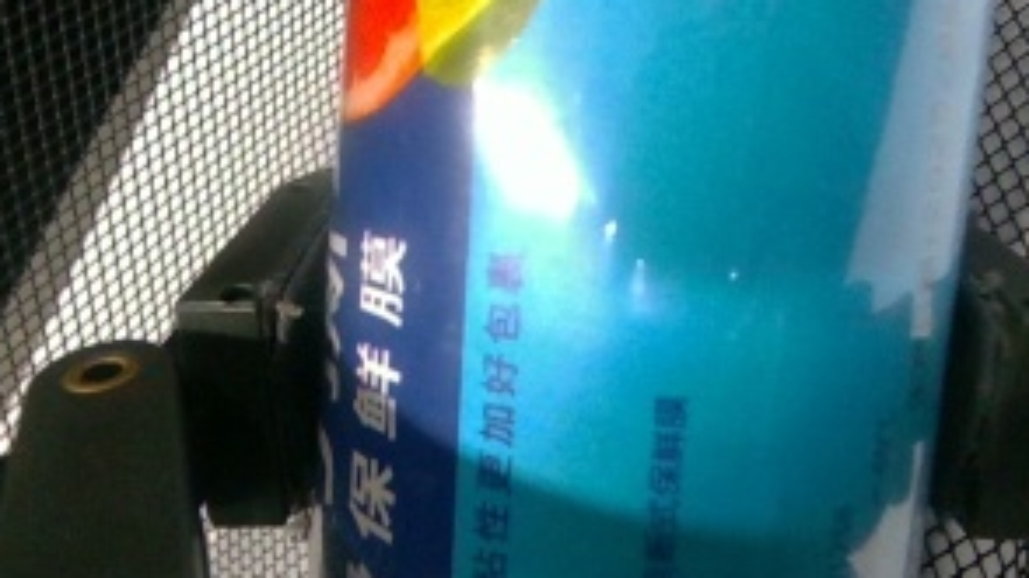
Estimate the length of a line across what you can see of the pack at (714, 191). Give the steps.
True span ~ 5.3 cm
Opposite edges: (341, 159), (965, 214)
Span in pixels = sqrt((965 - 341)**2 + (214 - 159)**2) = 626 px
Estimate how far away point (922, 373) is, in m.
0.06
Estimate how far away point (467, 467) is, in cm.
6.0
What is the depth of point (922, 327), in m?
0.06
